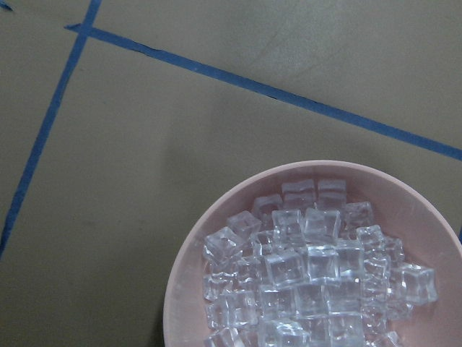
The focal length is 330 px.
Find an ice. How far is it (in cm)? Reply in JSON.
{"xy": [321, 223], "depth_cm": 24.8}
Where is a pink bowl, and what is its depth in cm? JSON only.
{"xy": [406, 217], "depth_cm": 24.1}
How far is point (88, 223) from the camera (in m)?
0.311
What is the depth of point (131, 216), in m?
0.311
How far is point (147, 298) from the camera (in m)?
0.307
